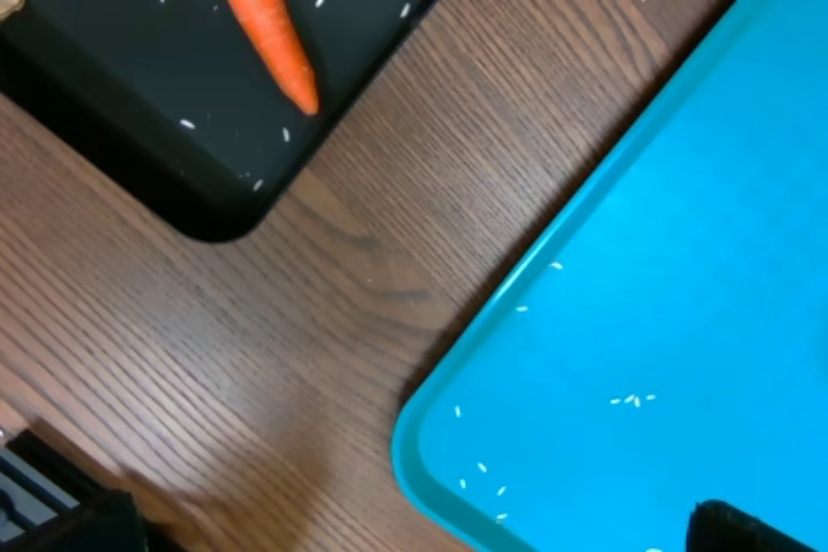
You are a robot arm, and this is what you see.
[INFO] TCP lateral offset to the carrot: 0.062 m left
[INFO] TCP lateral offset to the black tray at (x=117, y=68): 0.135 m left
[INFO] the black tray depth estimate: 0.259 m
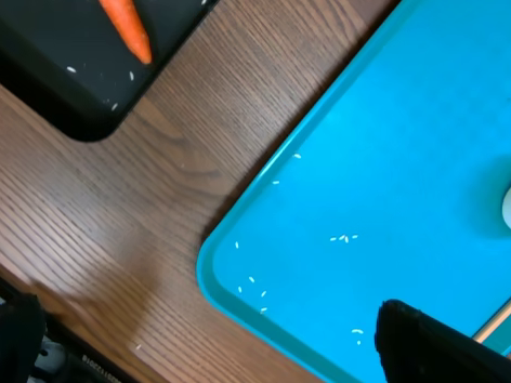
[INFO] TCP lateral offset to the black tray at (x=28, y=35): 0.135 m left
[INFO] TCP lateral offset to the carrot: 0.056 m left
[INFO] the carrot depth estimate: 0.241 m
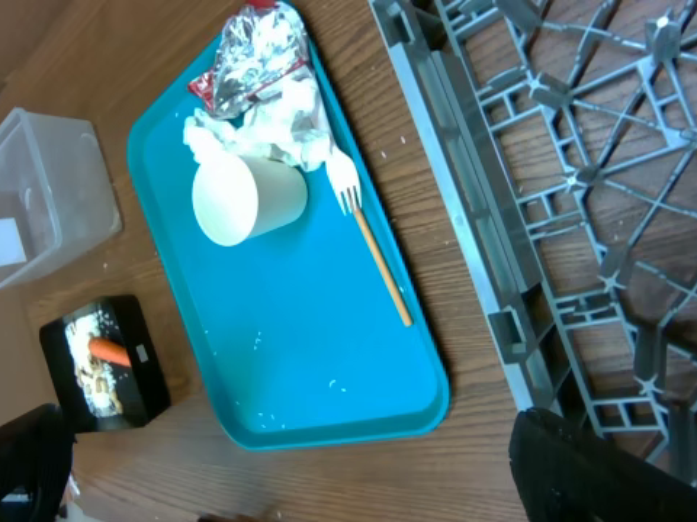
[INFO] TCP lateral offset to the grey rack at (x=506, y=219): 0.134 m right
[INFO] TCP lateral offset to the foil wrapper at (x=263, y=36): 0.026 m left
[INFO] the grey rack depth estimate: 0.295 m
